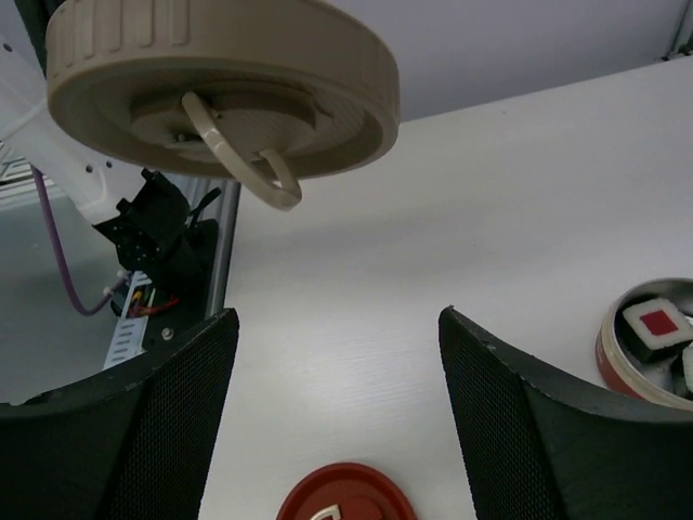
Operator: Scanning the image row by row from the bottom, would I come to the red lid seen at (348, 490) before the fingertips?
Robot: yes
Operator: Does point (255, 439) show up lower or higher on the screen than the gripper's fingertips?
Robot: lower
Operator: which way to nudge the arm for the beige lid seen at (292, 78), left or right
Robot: left
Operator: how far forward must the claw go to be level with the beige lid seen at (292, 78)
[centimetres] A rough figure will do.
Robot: about 3 cm
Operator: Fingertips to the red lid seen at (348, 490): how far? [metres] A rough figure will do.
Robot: about 0.25 m
